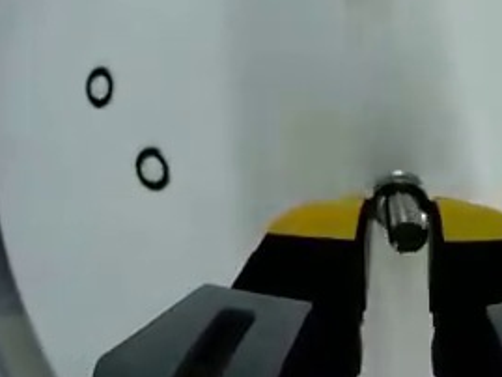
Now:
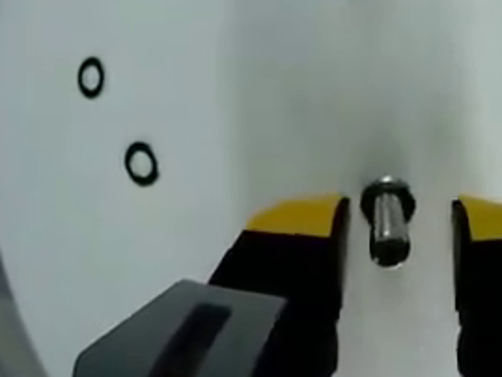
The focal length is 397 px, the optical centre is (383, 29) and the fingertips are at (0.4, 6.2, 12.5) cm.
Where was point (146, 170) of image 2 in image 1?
[157, 175]
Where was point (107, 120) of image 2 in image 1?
[116, 128]
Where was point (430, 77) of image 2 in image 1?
[427, 78]
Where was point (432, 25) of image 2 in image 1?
[427, 23]
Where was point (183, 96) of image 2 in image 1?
[192, 101]
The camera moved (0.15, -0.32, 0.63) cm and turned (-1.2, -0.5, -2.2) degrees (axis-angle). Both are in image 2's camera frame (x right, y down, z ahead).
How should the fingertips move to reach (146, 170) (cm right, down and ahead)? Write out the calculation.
Match in image 1: (157, 175)
Lens distortion: large, but it mostly cancels out here
Without the rotation = (157, 175) rotated by (1.2, 0.5, 2.2) degrees = (158, 156)
Parallax in y = 156 − 170 = -14 px
Pixels from centre = 156 − 29 = 127 px
Depth = (focal length × move down − pixels from centre × move ahead) / parallax = (397 × (-0.32) − 127 × 0.63) / (-14) = (-127.04 − 80.01) / (-14) = -207.05 / (-14) = 14.8 cm
Right of the camera ≈ -10.7 cm
Down from the camera ≈ 6.4 cm
From the fingertips = (right, down, depth) − fingertips = (-10.7, 6.4, 14.8) − (0.4, 6.2, 12.5) = (-11.1, 0.2, 2.3) cm
Would the fingertips close on that exact spot? no
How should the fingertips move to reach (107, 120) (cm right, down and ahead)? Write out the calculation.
Match in image 1: (116, 128)
Lens distortion: too large to triangulate
Estimated depth ≈ 14.2 cm
Right of the camera ≈ -12.2 cm
Down from the camera ≈ 4.0 cm
From the fingertips = (right, down, depth) − fingertips = (-12.2, 4.0, 14.2) − (0.4, 6.2, 12.5) = (-12.6, -2.2, 1.7) cm
Would the fingertips close on that exact spot? no
